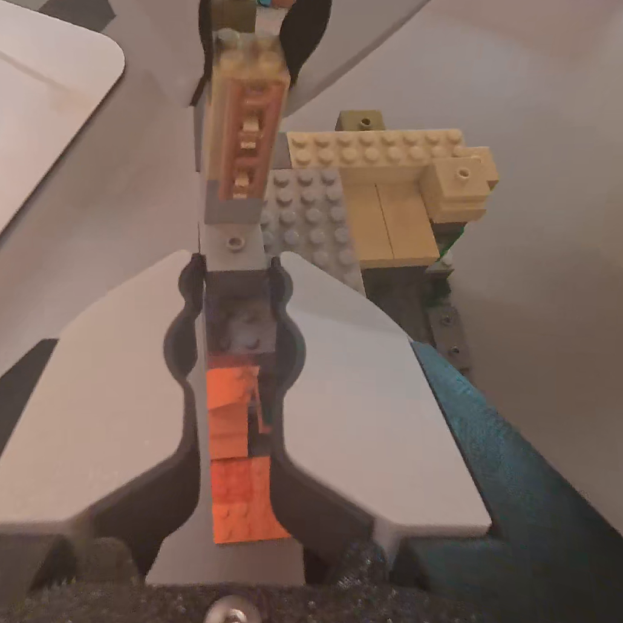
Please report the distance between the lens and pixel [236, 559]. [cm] Approximately 19.9 centimetres.
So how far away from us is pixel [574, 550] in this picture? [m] Approximately 0.068 metres.
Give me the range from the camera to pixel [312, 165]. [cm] Approximately 16.8 centimetres.
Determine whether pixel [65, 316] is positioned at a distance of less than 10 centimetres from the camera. No.
